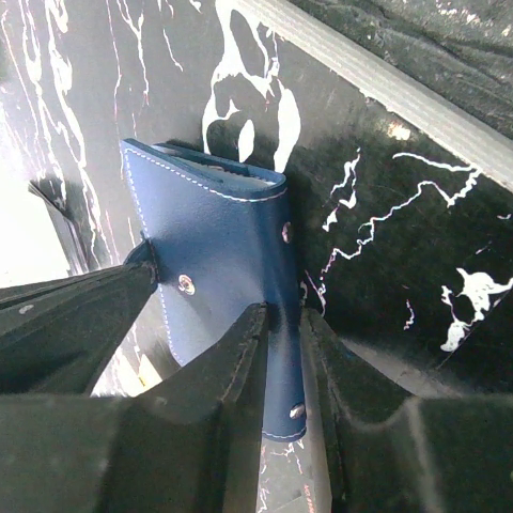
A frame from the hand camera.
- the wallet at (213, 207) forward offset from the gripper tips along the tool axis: 18 millimeters.
